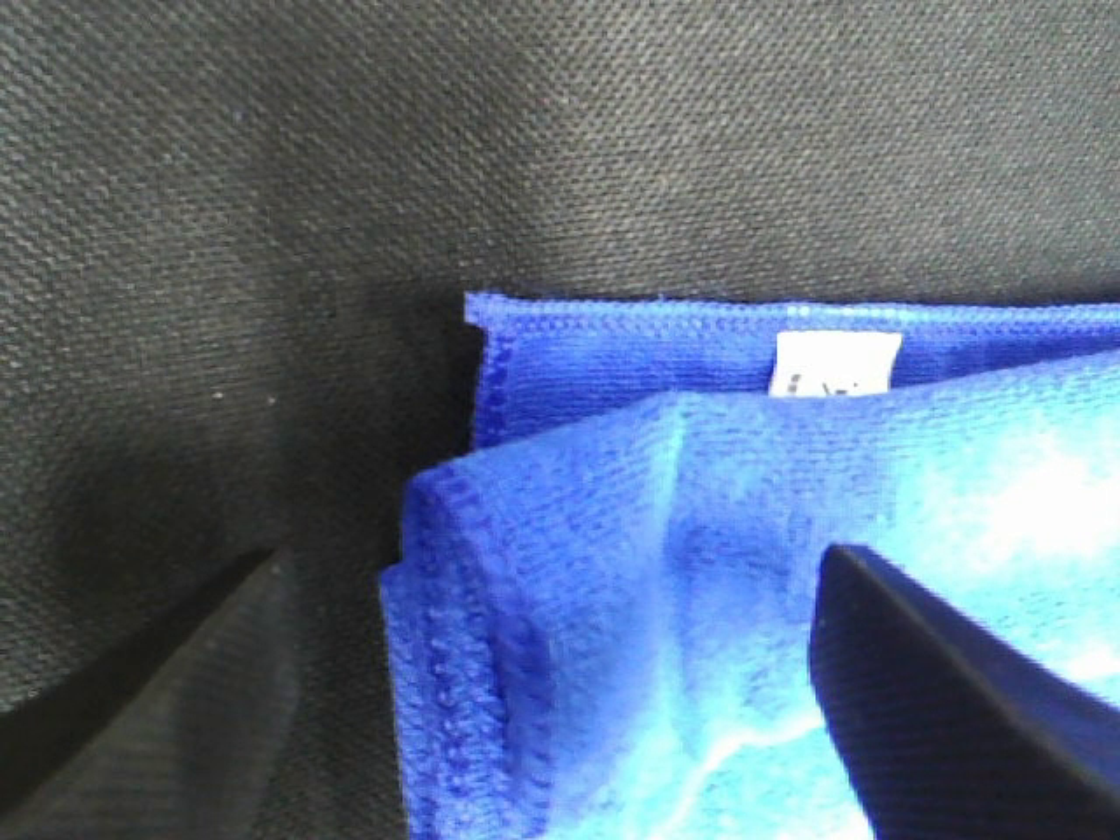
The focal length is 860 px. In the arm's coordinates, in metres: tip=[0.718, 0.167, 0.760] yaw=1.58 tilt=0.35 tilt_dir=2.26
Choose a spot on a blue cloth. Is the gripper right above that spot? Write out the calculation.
Blue cloth: pixel (597, 599)
Spot straight below the gripper: (556, 608)
Error right in the picture ≈ 0.005 m
Error up in the picture ≈ 0.002 m
Picture right, in the arm's axes = (cos(yaw), sin(yaw)) = (cos(1.58), sin(1.58)) = (-0.009, 1.000)
Picture up, in the arm's axes = (-sin(yaw), cos(yaw)) = (-1.000, -0.009)
Move = error right × picture right + error up × picture up = 0.005 × (-0.009, 1.000) + 0.002 × (-1.000, -0.009) = (-0.002, 0.005) m
Target = tip + move = (0.718, 0.167) + (-0.002, 0.005) = (0.716, 0.172) m
Distance to move = √((-0.002)² + 0.005²) = 0.005 m
Lined up (within 0.02 m)? 0.005 < 0.02, so yes
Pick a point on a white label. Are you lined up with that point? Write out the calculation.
White label: pixel (823, 363)
Spot straight below the gripper: (556, 608)
Error right in the picture ≈ 0.057 m
Error up in the picture ≈ 0.030 m
Picture right, in the arm's axes = (cos(yaw), sin(yaw)) = (cos(1.58), sin(1.58)) = (-0.009, 1.000)
Picture up, in the arm's axes = (-sin(yaw), cos(yaw)) = (-1.000, -0.009)
Move = error right × picture right + error up × picture up = 0.057 × (-0.009, 1.000) + 0.030 × (-1.000, -0.009) = (-0.031, 0.057) m
Target = tip + move = (0.718, 0.167) + (-0.031, 0.057) = (0.687, 0.224) m
Distance to move = √((-0.031)² + 0.057²) = 0.065 m
Lined up (within 0.02 m)? 0.065 ≥ 0.02, so no
